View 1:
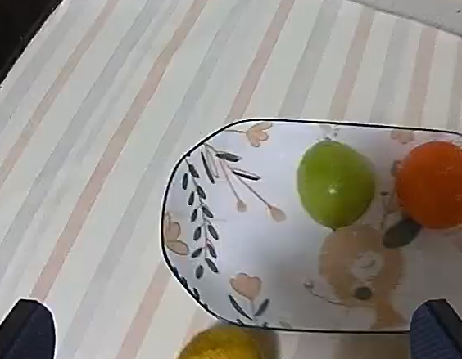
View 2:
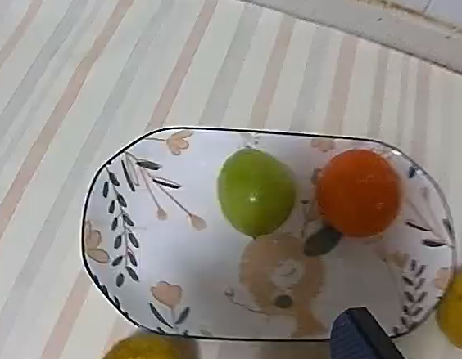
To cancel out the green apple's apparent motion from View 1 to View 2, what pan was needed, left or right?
left
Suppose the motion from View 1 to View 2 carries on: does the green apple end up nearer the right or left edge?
left
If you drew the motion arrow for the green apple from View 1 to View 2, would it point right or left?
left
